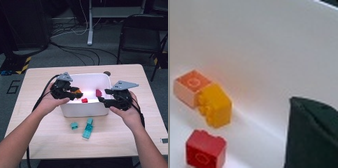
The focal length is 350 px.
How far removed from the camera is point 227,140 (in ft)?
1.13

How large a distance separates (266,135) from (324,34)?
12.3 centimetres

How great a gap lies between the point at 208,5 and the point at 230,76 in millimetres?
76

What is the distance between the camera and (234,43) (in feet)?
1.11

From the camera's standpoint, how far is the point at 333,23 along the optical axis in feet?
0.89

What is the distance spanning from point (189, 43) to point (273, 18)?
4.15 inches

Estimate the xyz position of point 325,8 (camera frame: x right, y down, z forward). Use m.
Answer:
(0.051, -0.055, 0.270)

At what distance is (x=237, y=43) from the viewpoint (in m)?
0.34

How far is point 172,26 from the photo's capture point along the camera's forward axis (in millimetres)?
353

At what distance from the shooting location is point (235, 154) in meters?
0.33

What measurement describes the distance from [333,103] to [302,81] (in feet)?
0.11

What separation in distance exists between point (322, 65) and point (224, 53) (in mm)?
102

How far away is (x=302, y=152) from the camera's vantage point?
96mm

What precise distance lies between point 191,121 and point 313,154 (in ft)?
0.92

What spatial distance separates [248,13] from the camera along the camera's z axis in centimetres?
31.4

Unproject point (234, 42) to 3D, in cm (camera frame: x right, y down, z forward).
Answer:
(-2.0, -4.0, 33.9)

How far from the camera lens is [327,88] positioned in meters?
0.30

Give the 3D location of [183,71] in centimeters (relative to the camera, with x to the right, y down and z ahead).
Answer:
(-8.0, -1.4, 38.3)
